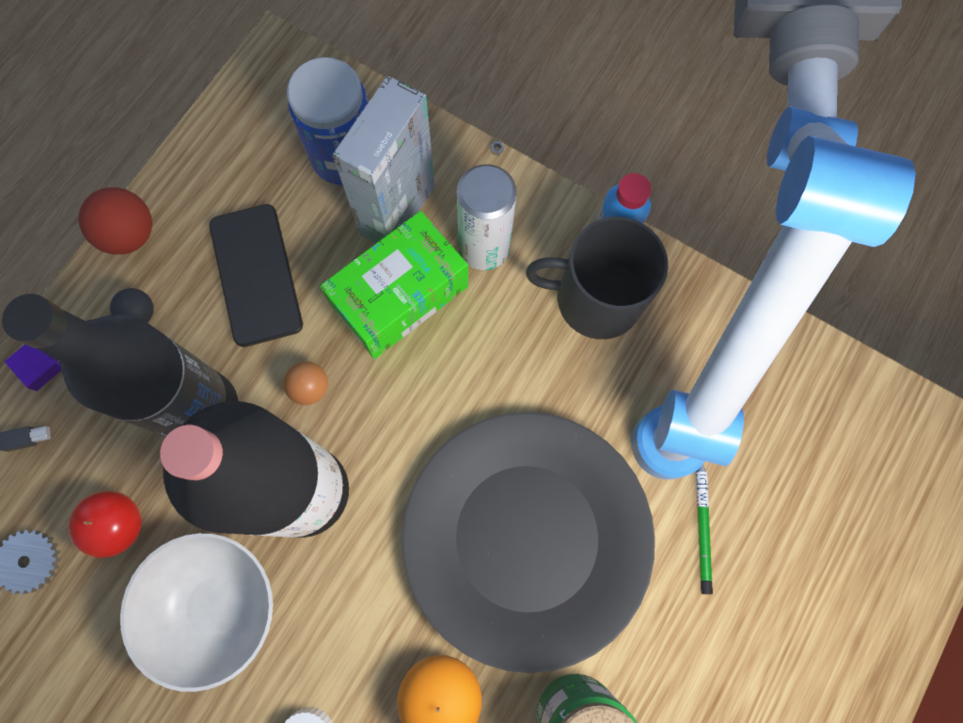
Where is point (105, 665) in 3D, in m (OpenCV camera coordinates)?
(-0.343, 0.277, 0.690)

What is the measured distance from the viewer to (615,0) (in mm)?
1622

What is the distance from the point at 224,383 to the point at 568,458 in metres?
0.336

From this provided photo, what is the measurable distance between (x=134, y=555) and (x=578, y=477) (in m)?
0.428

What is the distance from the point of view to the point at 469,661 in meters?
0.696

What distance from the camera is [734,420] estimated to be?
61.5 centimetres

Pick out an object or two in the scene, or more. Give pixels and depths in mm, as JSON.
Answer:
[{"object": "bottle", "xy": [251, 474], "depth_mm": 470}, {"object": "box", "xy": [387, 160], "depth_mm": 641}]

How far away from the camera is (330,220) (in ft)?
2.617

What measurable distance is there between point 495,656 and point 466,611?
47 millimetres

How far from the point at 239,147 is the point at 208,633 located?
49.6 cm

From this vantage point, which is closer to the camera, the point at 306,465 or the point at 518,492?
the point at 306,465

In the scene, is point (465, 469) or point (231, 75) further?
point (231, 75)

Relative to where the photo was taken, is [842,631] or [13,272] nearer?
[842,631]

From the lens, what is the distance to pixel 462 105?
1555 mm

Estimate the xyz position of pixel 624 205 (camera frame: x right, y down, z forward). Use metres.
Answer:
(0.133, -0.144, 0.700)

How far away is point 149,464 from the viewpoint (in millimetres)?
734

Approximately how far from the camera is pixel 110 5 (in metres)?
1.599

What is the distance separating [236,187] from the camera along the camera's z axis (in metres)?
0.805
